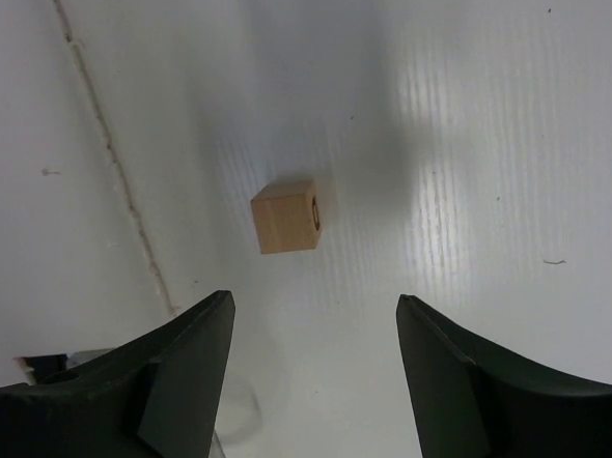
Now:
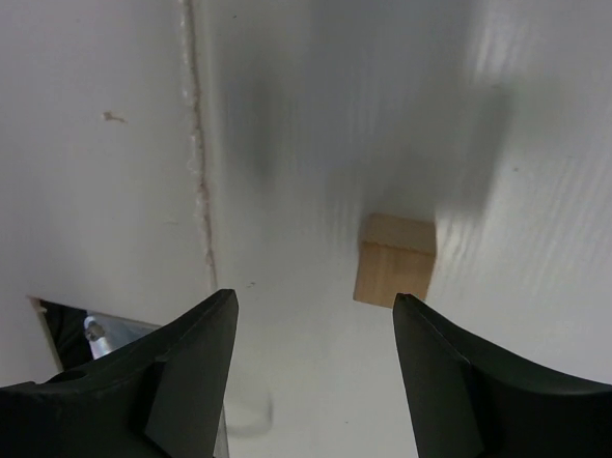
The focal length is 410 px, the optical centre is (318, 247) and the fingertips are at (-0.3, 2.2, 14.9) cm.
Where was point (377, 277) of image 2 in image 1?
[270, 227]
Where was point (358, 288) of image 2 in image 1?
[261, 242]
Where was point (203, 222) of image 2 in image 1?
[140, 237]
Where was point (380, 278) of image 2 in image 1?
[273, 227]
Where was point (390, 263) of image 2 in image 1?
[276, 212]
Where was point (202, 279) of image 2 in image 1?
[151, 288]
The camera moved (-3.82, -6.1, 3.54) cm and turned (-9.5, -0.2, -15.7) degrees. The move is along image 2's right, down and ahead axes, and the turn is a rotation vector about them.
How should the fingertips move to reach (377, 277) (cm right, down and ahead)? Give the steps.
Same point in image 1: (270, 227)
Lens distortion: small
With the camera's turn undone = (270, 227) rotated by (9.5, 0.2, 15.7) degrees = (287, 146)
Disparity in y = 146 − 277 = -131 px
Pixels from centre = 146 − 247 = -101 px
Depth = (focal length × move down − pixels from centre × move ahead) / disparity = (410 × (-6.1) − (-101) × 3.54) / (-131) = (-2501 − (-357.54)) / (-131) = -2143.46 / (-131) = 16.4 cm
Right of the camera = (x − centre x) × depth / focal length = (377 − 318) × 16.4 / 410 = 2.4 cm
Down from the camera = (y − centre y) × depth / focal length = (277 − 247) × 16.4 / 410 = 1.2 cm
Offset = (right, down, depth) − fingertips = (2.4, 1.2, 16.4) − (-0.3, 2.2, 14.9) = (2.7, -1.0, 1.5) cm
If I closed now, would that point be between the fingertips? no
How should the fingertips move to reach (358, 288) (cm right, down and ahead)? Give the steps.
Same point in image 1: (261, 242)
Lens distortion: small
With the camera's turn undone = (261, 242) rotated by (9.5, 0.2, 15.7) degrees = (274, 159)
Disparity in y = 159 − 288 = -129 px
Pixels from centre = 159 − 247 = -88 px
Depth = (focal length × move down − pixels from centre × move ahead) / disparity = (410 × (-6.1) − (-88) × 3.54) / (-129) = (-2501 − (-311.52)) / (-129) = -2189.48 / (-129) = 17.0 cm
Right of the camera = (x − centre x) × depth / focal length = (358 − 318) × 17.0 / 410 = 1.7 cm
Down from the camera = (y − centre y) × depth / focal length = (288 − 247) × 17.0 / 410 = 1.7 cm
Offset = (right, down, depth) − fingertips = (1.7, 1.7, 17.0) − (-0.3, 2.2, 14.9) = (2.0, -0.5, 2.1) cm
If I closed now, would that point be between the fingertips? no
